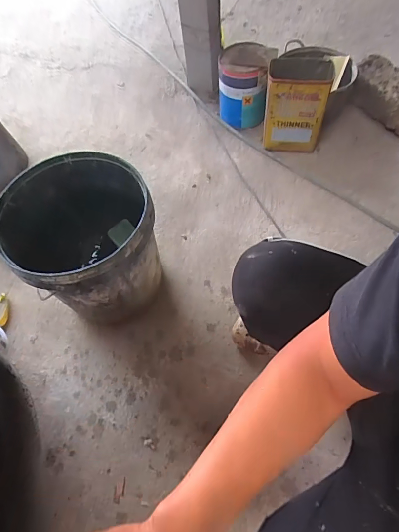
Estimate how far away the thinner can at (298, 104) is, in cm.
107.3
